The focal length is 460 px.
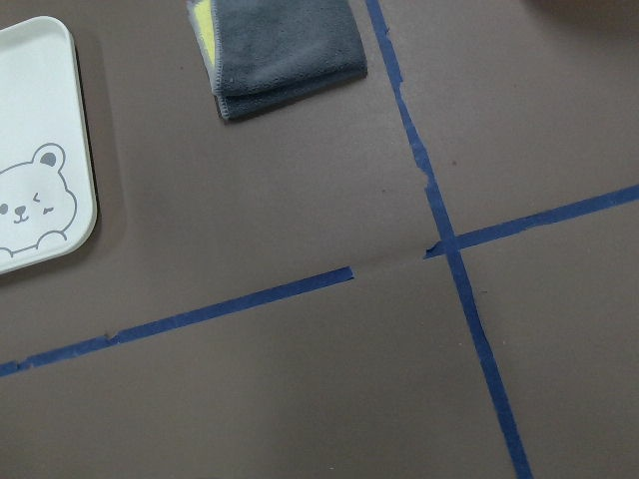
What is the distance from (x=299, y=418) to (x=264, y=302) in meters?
0.085

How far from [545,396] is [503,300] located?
6.6cm

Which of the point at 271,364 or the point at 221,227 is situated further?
the point at 221,227

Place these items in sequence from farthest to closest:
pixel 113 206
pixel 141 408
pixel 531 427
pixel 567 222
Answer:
1. pixel 113 206
2. pixel 141 408
3. pixel 567 222
4. pixel 531 427

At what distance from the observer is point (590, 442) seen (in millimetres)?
289

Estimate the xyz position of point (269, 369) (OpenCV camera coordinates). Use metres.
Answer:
(-0.037, 0.094, 0.331)

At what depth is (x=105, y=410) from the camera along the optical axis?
13.55 inches

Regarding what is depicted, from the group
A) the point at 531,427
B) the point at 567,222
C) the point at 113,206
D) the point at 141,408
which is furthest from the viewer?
the point at 113,206

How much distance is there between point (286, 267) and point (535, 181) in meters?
0.189

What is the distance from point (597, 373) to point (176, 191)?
328 millimetres

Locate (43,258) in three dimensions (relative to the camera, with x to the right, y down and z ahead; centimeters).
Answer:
(-22.0, 1.7, 36.5)

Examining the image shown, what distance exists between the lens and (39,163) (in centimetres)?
39.5

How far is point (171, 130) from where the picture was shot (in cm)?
38.2

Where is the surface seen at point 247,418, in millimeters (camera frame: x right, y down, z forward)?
(-52, 128, 326)

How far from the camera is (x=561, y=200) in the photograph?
0.321 metres

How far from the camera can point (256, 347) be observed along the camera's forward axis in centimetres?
33.5

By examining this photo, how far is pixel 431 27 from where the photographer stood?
362 millimetres

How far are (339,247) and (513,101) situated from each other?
16.7cm

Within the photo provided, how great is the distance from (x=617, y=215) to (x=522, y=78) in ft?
0.390

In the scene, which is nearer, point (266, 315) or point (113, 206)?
point (266, 315)

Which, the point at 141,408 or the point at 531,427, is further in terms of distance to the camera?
the point at 141,408

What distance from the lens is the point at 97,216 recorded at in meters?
0.377

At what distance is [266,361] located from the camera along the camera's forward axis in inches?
13.07
